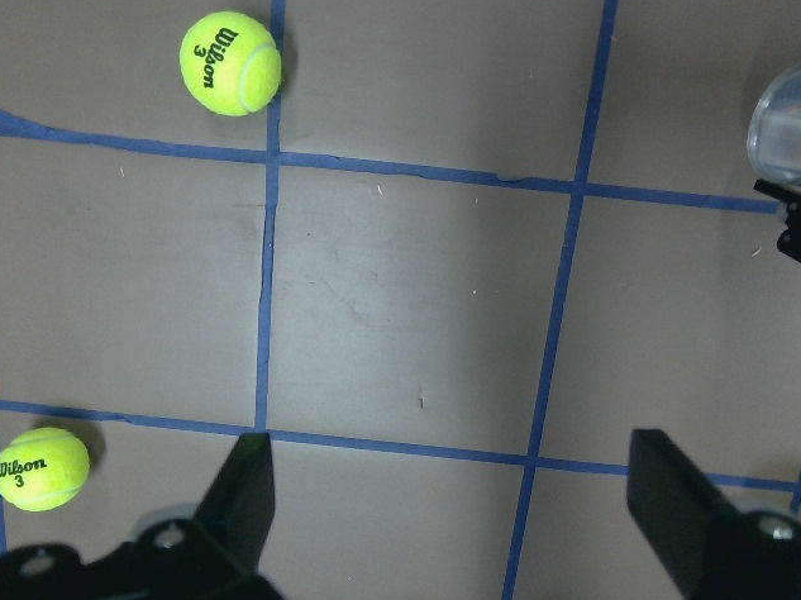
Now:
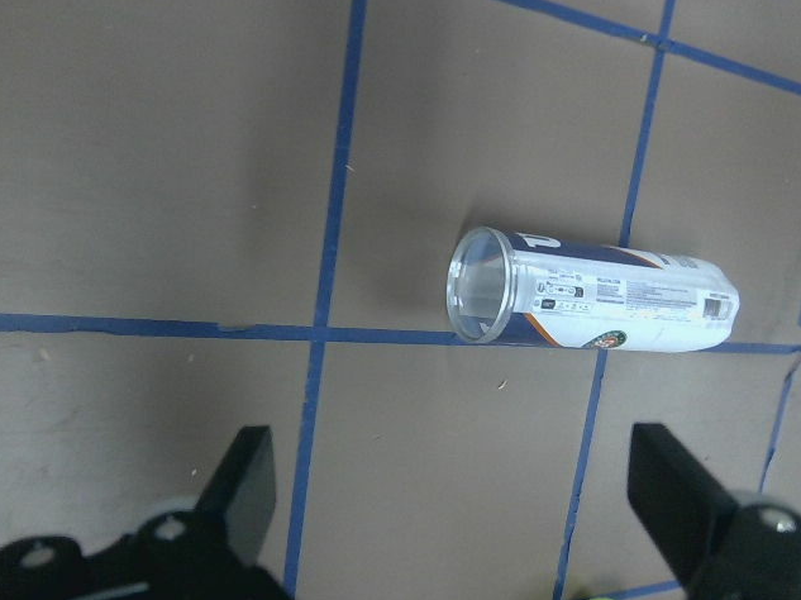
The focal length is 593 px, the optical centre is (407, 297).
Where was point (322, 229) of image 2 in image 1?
[587, 95]
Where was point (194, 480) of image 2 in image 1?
[473, 298]
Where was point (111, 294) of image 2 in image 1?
[424, 147]
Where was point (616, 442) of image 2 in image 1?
out of view
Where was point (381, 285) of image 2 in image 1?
[638, 147]
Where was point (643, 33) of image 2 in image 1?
out of view
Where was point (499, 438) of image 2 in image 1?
[748, 303]
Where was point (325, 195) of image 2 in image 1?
[592, 65]
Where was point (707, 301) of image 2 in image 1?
out of view
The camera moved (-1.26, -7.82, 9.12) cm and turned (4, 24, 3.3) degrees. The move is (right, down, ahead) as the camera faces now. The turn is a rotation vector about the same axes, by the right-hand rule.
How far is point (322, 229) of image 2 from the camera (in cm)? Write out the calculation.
Same point in image 1: (587, 95)
Lens distortion: small
With the camera's turn undone = (587, 95) rotated by (-4, -24, -3.3) degrees = (322, 144)
Parallax in y = 144 - 229 = -85 px
Pixels from centre = 144 - 297 = -153 px
Depth = (focal length * move down - pixels from centre * move ahead) / parallax = (593 * (-7.82) - (-153) * 9.12) / (-85) = (-4637.26 - (-1395.36)) / (-85) = -3241.9 / (-85) = 38.1 cm
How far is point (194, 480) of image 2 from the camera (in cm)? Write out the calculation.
Same point in image 1: (473, 298)
Lens distortion: small
With the camera's turn undone = (473, 298) rotated by (-4, -24, -3.3) degrees = (219, 345)
Parallax in y = 345 - 480 = -135 px
Pixels from centre = 345 - 297 = 48 px
Depth = (focal length * move down - pixels from centre * move ahead) / parallax = (593 * (-7.82) - 48 * 9.12) / (-135) = (-4637.26 - 437.76) / (-135) = -5075.02 / (-135) = 37.6 cm
